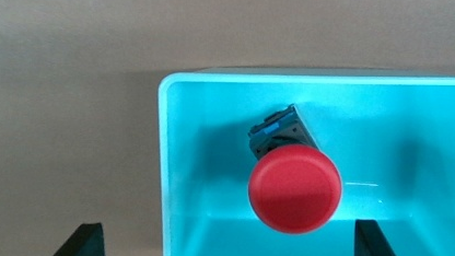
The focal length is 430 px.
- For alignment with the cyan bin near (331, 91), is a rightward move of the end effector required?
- Yep
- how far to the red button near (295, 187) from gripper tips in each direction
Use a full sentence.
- My fingers reach the red button near (295, 187) once I move 25 mm to the right, 15 mm up and 7 mm forward.
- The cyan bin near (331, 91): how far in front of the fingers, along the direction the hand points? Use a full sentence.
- The forward distance from the fingertips along the tool axis to the cyan bin near (331, 91) is 86 mm.
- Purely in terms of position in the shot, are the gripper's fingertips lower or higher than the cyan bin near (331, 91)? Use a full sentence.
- The gripper's fingertips are lower in the shot.
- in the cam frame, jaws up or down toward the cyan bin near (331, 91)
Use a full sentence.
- Seen from the hand camera, aiming at the cyan bin near (331, 91) calls for a shift up.
